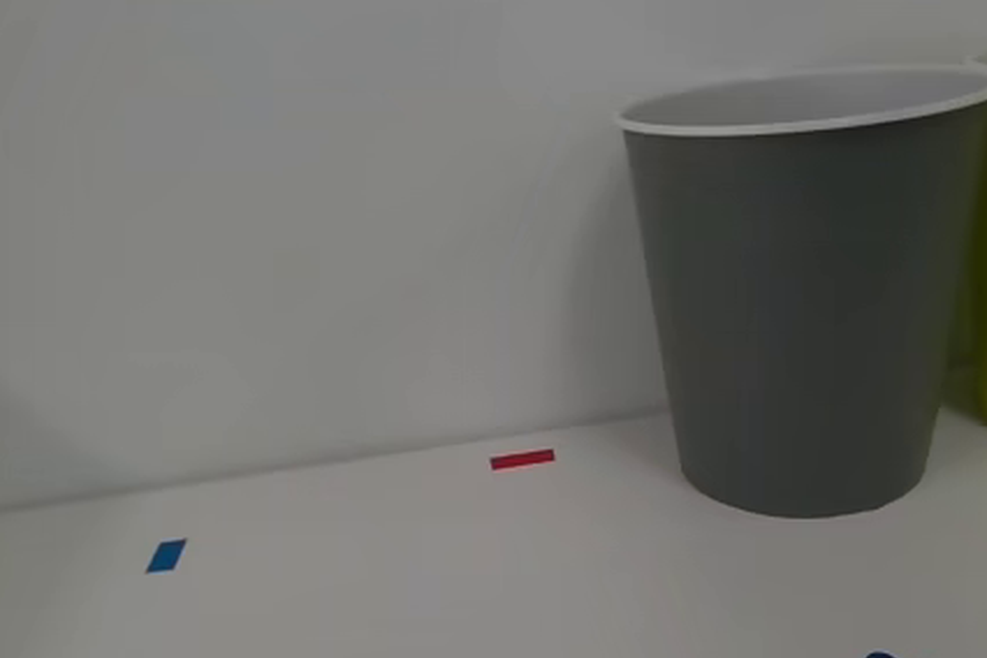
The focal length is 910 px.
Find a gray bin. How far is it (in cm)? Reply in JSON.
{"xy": [800, 309], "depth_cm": 46.8}
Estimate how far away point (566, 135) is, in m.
0.599
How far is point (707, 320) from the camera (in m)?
0.498
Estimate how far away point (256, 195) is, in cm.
59.9
